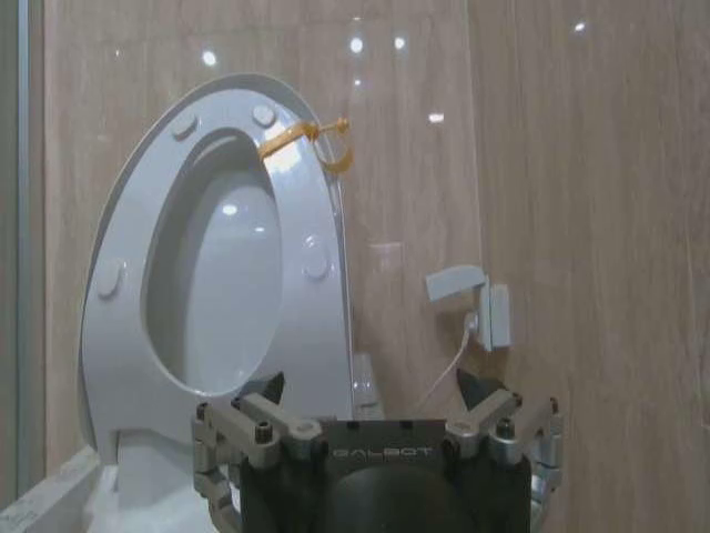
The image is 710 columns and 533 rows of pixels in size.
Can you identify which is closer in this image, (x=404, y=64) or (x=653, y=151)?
(x=653, y=151)

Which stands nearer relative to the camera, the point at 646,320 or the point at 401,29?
the point at 646,320

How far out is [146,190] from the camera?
0.533m

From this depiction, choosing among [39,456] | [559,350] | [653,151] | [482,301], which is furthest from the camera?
[39,456]

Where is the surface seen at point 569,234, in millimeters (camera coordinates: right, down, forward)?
(276, -33, 458)

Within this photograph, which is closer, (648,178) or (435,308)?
(648,178)

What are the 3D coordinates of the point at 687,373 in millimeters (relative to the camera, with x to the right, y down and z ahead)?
(274, 66, 290)

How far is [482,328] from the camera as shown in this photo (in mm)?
690

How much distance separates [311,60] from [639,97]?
2.287ft

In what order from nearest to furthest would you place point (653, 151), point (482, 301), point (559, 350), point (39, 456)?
point (653, 151) < point (559, 350) < point (482, 301) < point (39, 456)

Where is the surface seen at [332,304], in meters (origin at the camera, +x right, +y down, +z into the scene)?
(-0.030, 0.033, 0.437)

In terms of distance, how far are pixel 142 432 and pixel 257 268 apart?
0.784 ft

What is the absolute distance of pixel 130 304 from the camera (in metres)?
0.483

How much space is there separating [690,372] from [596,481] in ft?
0.579

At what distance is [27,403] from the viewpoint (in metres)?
0.809

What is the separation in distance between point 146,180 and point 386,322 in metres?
0.514

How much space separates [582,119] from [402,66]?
51.3 cm

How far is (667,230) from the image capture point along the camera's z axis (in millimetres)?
306

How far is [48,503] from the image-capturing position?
1.520 ft

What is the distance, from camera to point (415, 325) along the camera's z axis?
2.658 feet

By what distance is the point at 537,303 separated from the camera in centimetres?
55.3

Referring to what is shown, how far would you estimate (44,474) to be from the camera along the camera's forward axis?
805 mm

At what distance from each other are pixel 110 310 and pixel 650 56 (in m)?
0.653
